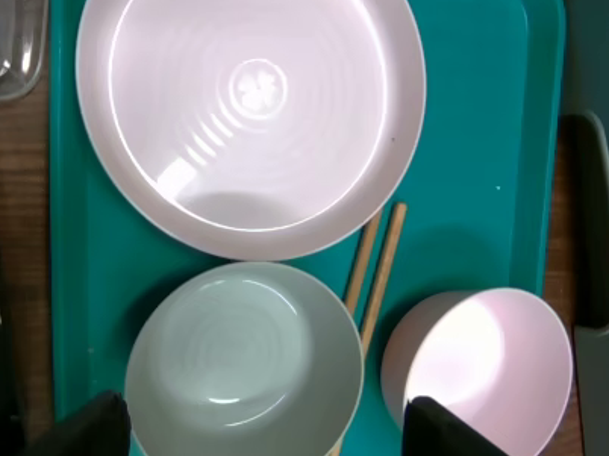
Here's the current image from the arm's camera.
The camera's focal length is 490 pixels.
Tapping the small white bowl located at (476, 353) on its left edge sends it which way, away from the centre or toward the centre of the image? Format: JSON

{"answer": "away from the centre"}

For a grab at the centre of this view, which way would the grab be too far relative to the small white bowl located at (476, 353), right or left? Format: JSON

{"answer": "left"}

